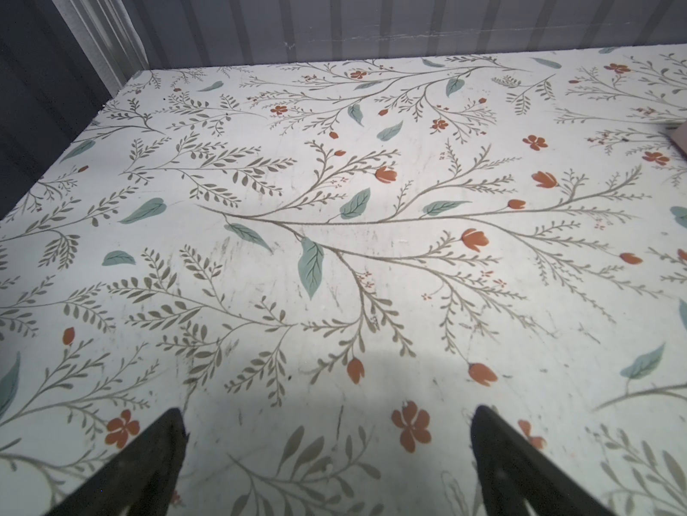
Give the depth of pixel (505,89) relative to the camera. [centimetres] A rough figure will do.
approx. 27 cm
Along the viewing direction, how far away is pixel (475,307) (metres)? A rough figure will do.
approx. 0.15 m
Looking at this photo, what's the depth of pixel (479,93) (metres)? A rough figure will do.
approx. 0.27 m
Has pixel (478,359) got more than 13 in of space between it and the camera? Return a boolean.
false
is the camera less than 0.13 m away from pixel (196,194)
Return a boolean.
false
